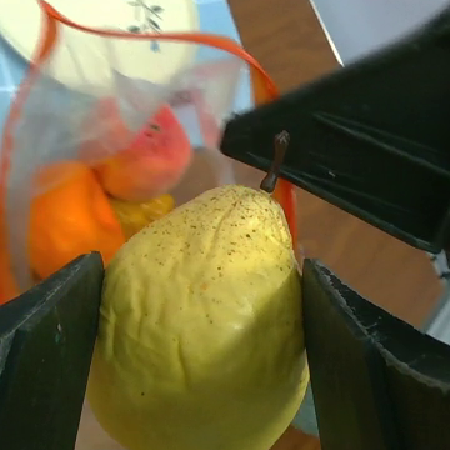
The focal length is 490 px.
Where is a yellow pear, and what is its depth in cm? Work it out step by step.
Location: (199, 376)
Opposite edges: (98, 340), (301, 323)
Apparent span = √((301 − 98)² + (340 − 323)²) = 204 px
Physical span ≈ 5.6 cm
Depth = focal length × physical span ÷ apparent span = 490 × 5.6 ÷ 204 = 13.5 cm
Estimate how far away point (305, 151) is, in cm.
16.4
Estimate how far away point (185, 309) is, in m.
0.128
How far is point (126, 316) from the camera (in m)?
0.130
